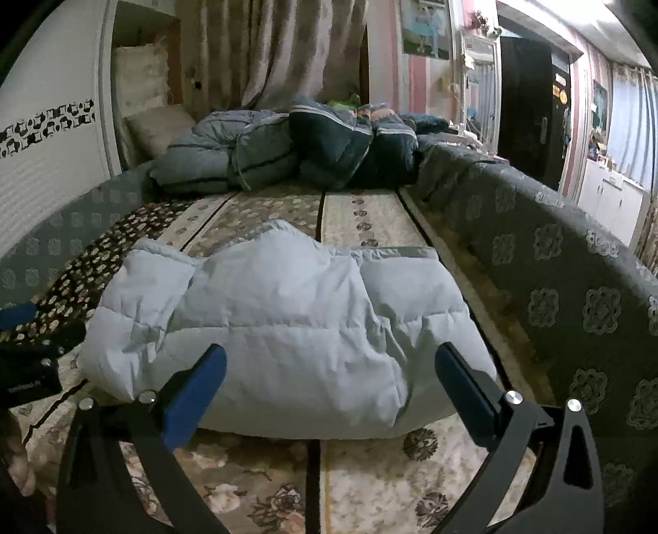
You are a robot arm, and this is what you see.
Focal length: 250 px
Query: Report the depth value at the spot at pixel <350, 486>. (Unit: mm) Just the number.
Result: 205
Query: Measure the straight-line distance from the spot at pixel <445, 468> to the spot at pixel <381, 215>. (Unit: mm) Just the number.
Result: 723
Query: How far is it from the spot at pixel <278, 201> over to the spot at pixel <350, 486>, in mm? Just the number.
Result: 926
Query: Distance of the spot at pixel <445, 468> from the lens, in mm? Just the number.
Result: 209
Query: How far back from the lens is the spot at pixel <278, 201>, in mm? Just the number.
Result: 942
